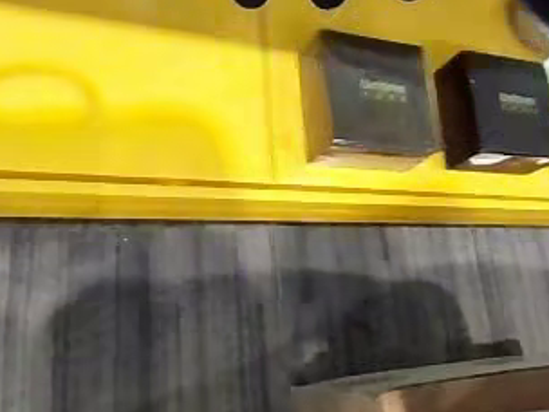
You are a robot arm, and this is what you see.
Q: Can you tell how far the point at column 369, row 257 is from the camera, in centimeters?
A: Looks like 69.9 centimeters.
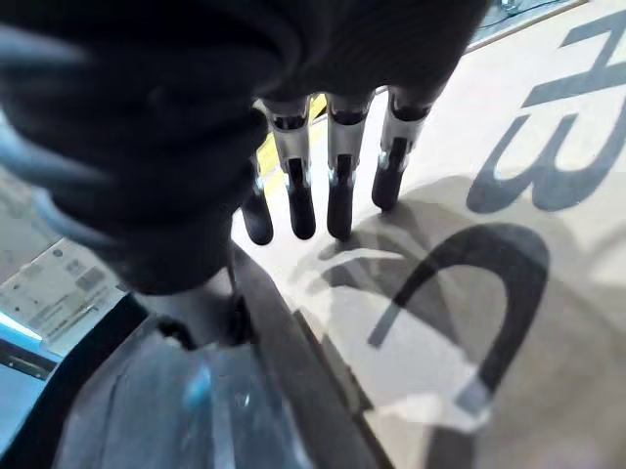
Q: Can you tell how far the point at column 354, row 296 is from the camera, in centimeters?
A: Looks like 12.2 centimeters.
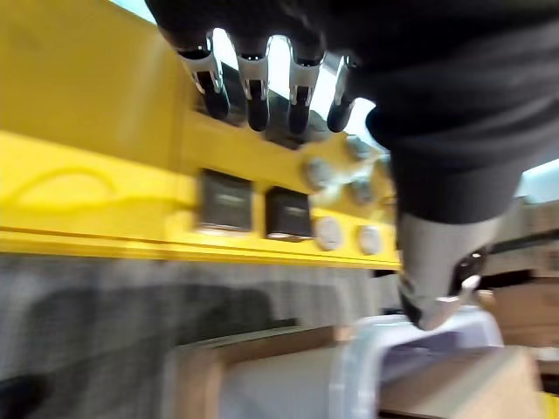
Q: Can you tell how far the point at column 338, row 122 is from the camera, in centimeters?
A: Looks like 14.1 centimeters.
